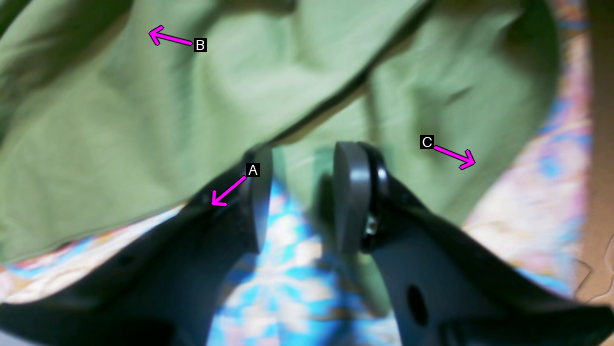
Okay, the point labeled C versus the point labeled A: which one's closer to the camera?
The point labeled A.
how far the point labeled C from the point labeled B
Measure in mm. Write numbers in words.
One hundred eighty-three millimetres.
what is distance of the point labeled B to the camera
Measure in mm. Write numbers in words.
One hundred thirty-six millimetres.
